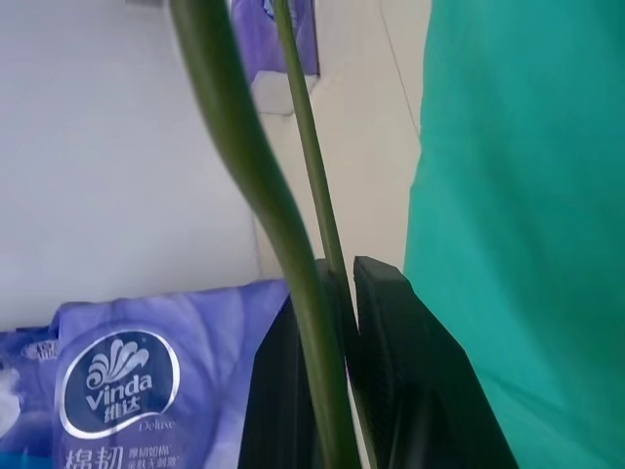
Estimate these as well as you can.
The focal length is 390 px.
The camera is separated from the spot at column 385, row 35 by 25.5 centimetres.
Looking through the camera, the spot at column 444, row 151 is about 18.3 centimetres away.
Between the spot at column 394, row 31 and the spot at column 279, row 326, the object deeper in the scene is the spot at column 394, row 31.
